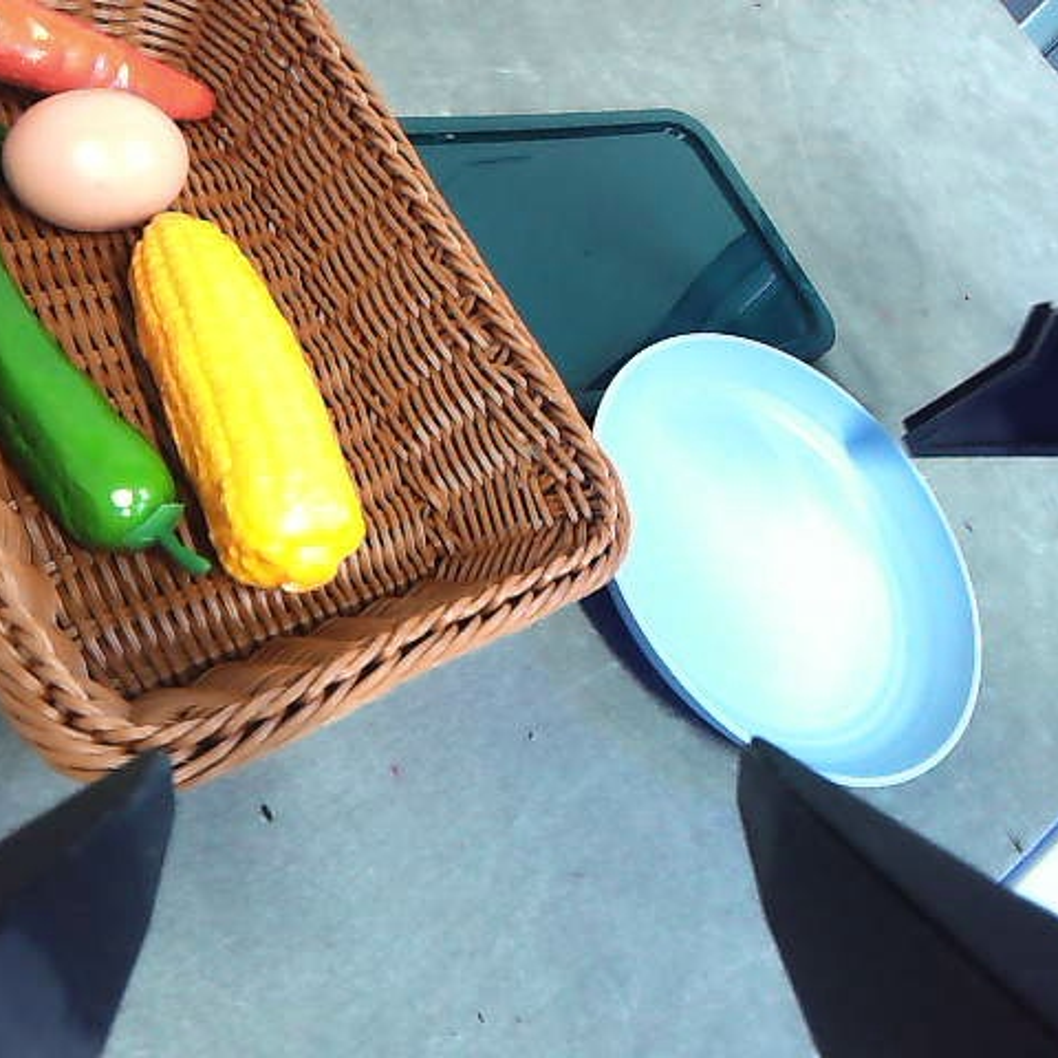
If y coordinates were measured upward from the bottom edge of the photo, which of the red carrot or the corn would have the larger y?
=> the red carrot
In this photo, which edge of the red carrot faces toward the corn: left or right?
=> right
Would it be a mistake to describe the red carrot as being to the right of the corn in this photo?
=> yes
